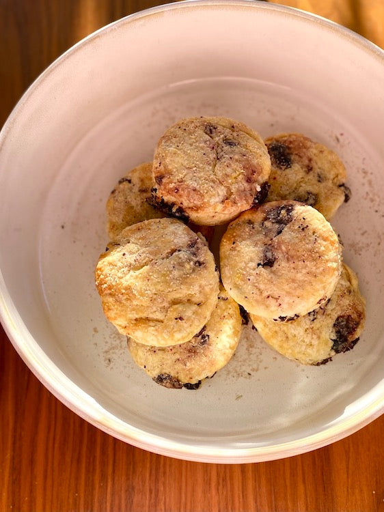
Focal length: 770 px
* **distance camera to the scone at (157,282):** 39.7 centimetres
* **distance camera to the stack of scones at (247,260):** 40.3 centimetres
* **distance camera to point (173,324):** 39.5 centimetres
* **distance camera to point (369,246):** 45.4 centimetres
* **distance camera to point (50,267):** 46.5 centimetres
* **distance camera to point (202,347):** 42.2 centimetres
